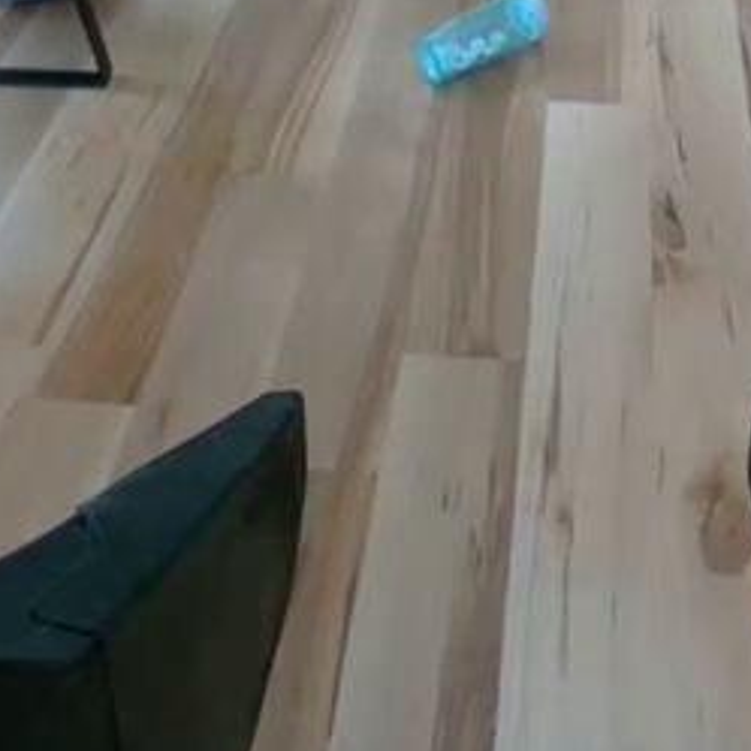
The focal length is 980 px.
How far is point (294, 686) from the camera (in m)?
0.272
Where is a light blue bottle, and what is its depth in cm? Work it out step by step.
Position in the image: (496, 28)
Edges: (421, 65), (545, 3)
Size in pixels = √((545 - 421)² + (65 - 3)²) = 139 px
Physical size ≈ 6.6 cm
Depth = focal length · physical size / size in pixels = 980 · 6.6 / 139 = 46.5 cm
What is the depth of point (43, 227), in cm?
39.9
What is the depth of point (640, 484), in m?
0.310
